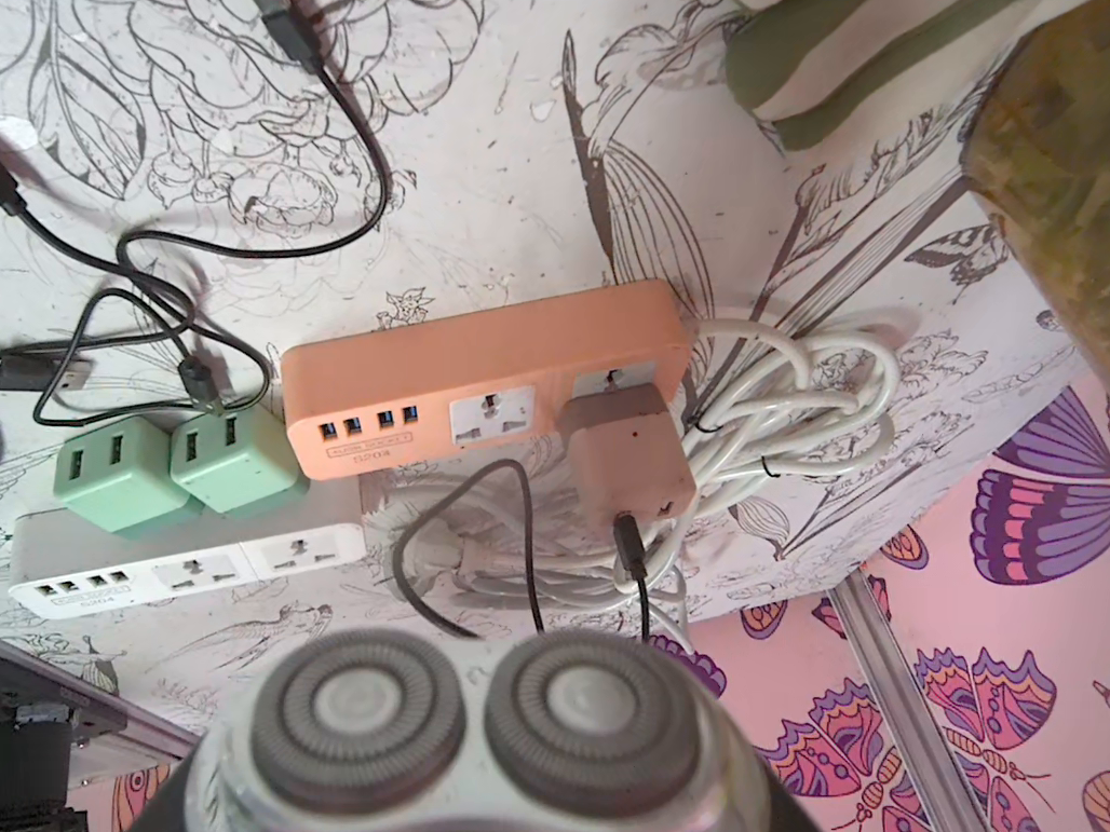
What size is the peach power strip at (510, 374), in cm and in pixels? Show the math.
Physical size ~ 15.4 cm
Edges: (287, 418), (690, 340)
Apparent size = sqrt((690 - 287)**2 + (418 - 340)**2) = 410 px
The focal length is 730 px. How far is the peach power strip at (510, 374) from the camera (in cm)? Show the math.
Distance from the camera = focal length * physical size / apparent size = 730 * 15.4 / 410 = 27.4 cm
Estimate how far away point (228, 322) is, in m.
0.260
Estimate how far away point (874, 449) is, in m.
0.446
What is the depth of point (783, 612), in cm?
84.4
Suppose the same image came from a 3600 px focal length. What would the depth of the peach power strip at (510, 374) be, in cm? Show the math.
Distance from the camera = focal length * physical size / apparent size = 3600 * 15.4 / 410 = 135.2 cm
